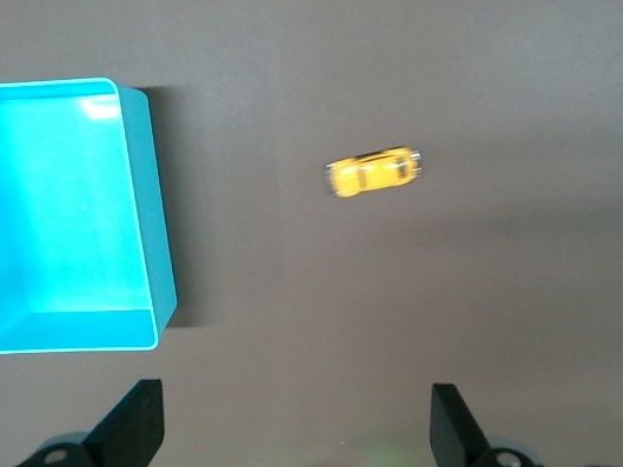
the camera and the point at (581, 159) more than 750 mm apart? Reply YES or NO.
NO
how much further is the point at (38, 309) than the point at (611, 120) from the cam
114 mm
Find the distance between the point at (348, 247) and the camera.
626 mm
